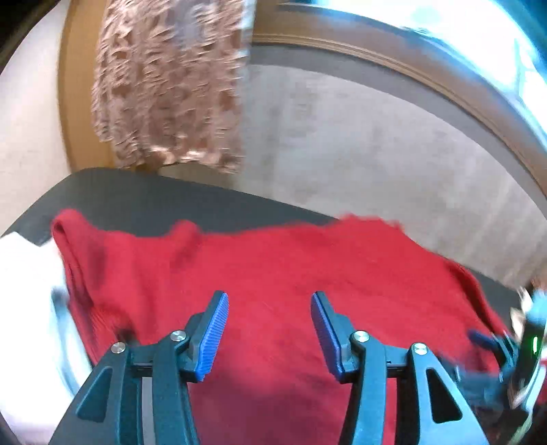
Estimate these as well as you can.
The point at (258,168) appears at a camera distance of 58.1 centimeters.
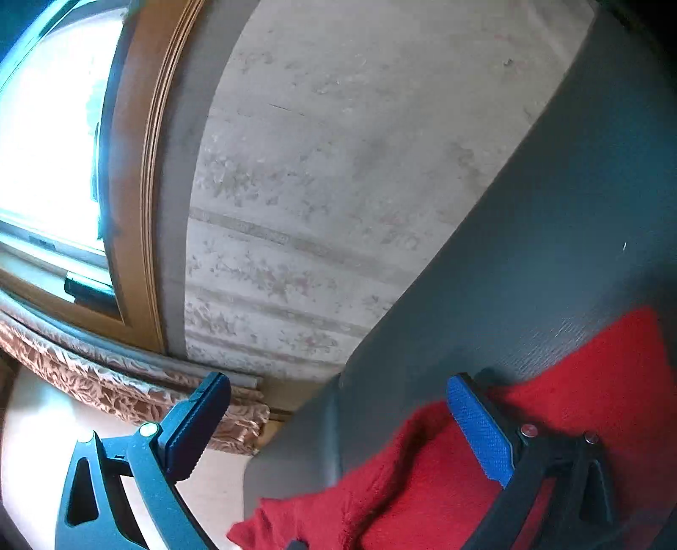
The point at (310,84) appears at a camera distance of 18.7 centimeters.
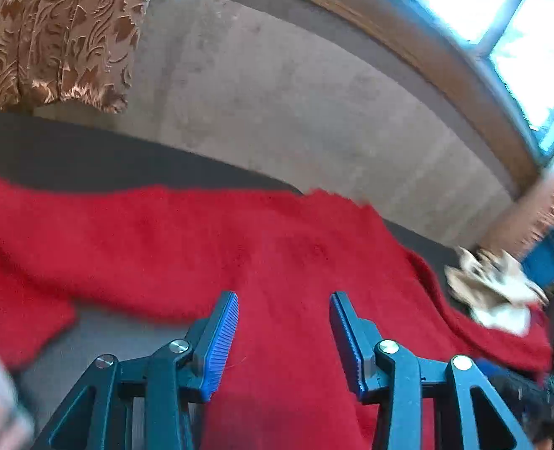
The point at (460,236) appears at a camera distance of 89.2 centimeters.
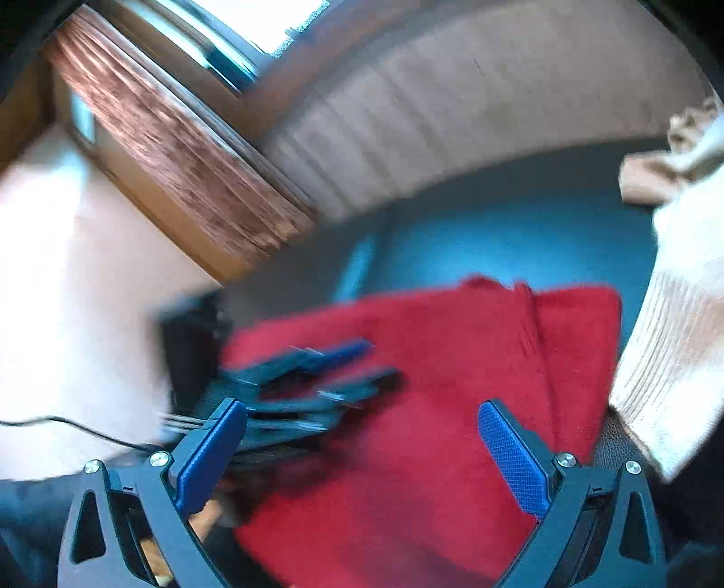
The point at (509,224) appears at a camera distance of 23.7 centimeters.
